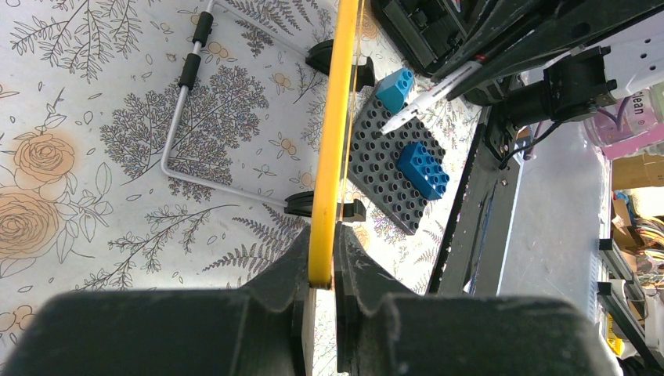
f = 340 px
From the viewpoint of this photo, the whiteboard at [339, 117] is 10.1 cm away.
